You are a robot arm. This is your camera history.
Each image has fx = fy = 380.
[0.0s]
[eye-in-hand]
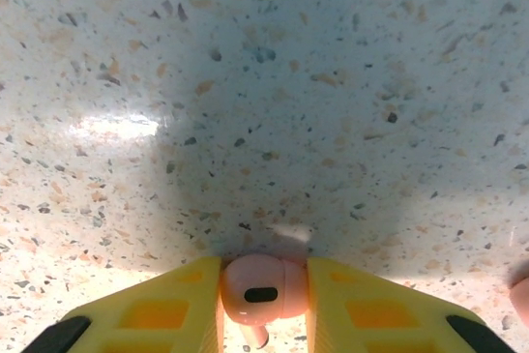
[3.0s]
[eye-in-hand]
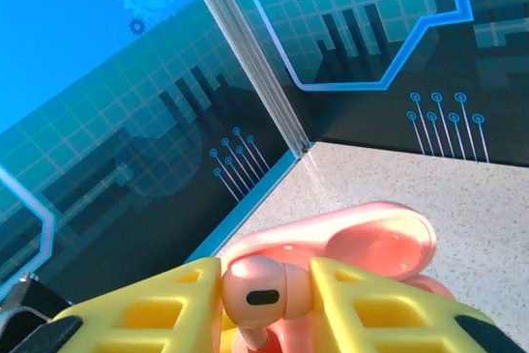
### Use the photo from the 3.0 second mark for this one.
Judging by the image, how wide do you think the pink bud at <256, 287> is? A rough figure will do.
2 centimetres.

